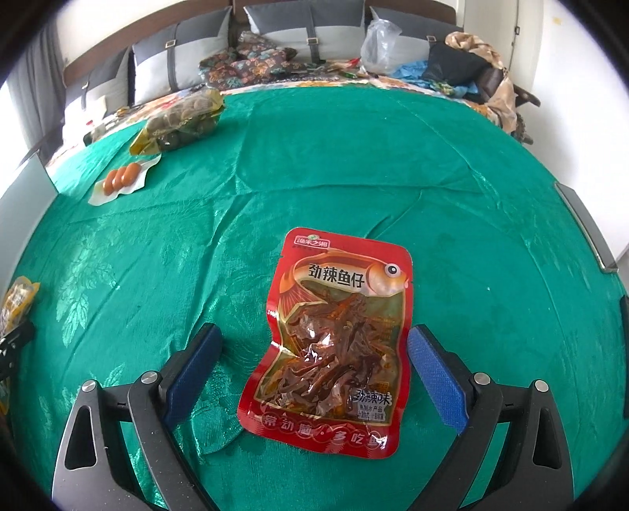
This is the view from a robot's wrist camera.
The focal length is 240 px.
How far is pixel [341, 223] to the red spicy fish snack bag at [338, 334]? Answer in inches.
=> 3.4 in
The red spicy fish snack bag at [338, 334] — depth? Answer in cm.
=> 10.0 cm
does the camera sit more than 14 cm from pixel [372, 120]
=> yep
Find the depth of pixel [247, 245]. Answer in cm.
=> 15.5 cm
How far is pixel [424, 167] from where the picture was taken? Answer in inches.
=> 8.2 in
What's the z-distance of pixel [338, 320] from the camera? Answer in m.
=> 0.102 m
